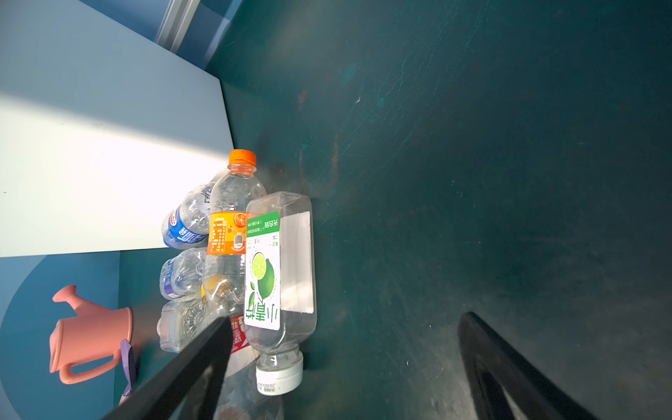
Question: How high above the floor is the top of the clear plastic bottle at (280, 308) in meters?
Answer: 0.04

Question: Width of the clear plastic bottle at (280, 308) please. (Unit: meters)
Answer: 0.07

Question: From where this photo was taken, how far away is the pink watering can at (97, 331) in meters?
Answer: 0.52

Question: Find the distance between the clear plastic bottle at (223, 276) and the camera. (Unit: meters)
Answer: 0.24

